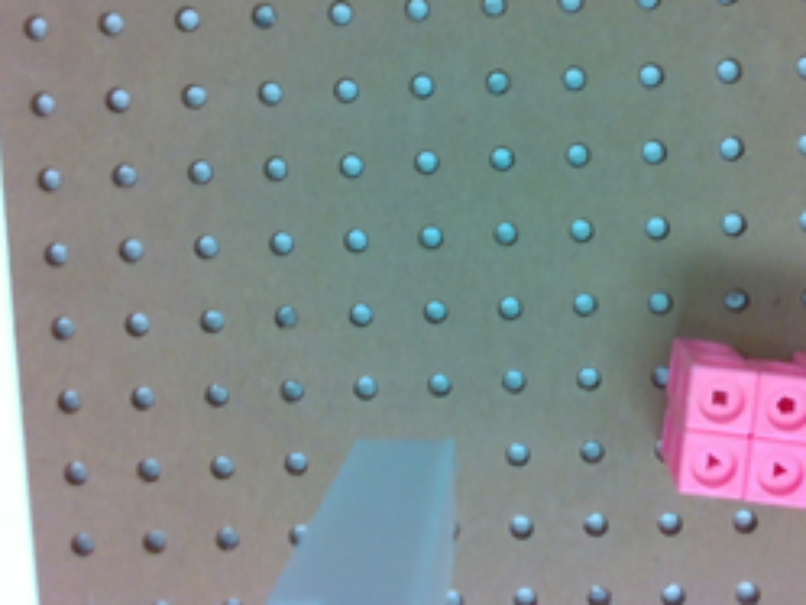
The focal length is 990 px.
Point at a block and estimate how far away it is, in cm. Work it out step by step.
Location: (781, 470)
Edges: (777, 501), (784, 443)
Size in the image = √((784 - 777)² + (501 - 443)²) = 58 px
True size ≈ 1.8 cm
Distance = focal length · true size / size in the image = 990 · 1.8 / 58 = 30.7 cm
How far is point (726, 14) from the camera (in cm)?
32.4
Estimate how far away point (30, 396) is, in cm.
34.3
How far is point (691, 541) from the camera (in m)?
0.340
